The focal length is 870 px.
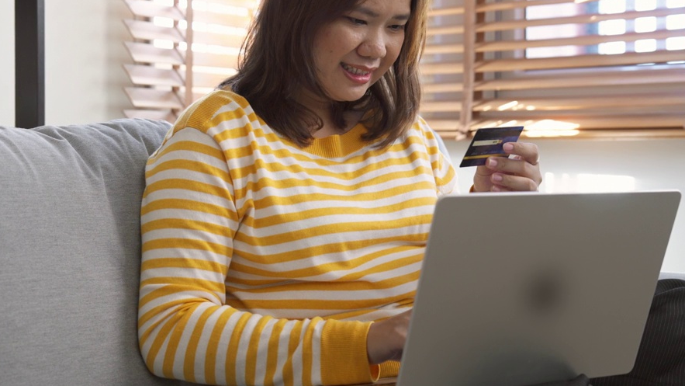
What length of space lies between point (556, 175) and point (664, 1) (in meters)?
0.55

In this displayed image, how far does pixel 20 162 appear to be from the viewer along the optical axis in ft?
3.43

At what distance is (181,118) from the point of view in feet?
3.83

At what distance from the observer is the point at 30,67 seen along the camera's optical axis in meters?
1.84

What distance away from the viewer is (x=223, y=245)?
3.55 feet

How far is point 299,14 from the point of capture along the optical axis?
125 cm

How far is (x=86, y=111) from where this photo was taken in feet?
7.08

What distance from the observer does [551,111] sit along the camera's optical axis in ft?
7.73

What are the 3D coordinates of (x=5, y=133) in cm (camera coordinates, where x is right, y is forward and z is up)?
(-41, 110, 7)

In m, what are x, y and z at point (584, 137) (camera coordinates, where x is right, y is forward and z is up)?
(0.64, 2.26, 0.14)

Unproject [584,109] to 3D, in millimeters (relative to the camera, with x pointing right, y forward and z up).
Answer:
(651, 2309, 225)

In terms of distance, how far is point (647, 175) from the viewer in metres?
2.23

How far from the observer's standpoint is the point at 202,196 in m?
1.07

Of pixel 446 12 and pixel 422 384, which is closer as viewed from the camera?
pixel 422 384

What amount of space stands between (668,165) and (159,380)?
1.57 m

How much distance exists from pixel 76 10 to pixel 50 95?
8.5 inches

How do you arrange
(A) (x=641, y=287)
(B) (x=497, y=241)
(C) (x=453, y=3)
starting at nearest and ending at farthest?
(B) (x=497, y=241) < (A) (x=641, y=287) < (C) (x=453, y=3)

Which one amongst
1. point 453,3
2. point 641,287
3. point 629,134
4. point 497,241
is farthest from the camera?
point 453,3

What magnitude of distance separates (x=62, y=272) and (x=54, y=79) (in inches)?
46.7

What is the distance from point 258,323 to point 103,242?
214 mm

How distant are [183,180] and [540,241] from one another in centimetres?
45

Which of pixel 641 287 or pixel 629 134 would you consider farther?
pixel 629 134

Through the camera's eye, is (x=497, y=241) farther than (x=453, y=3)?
No
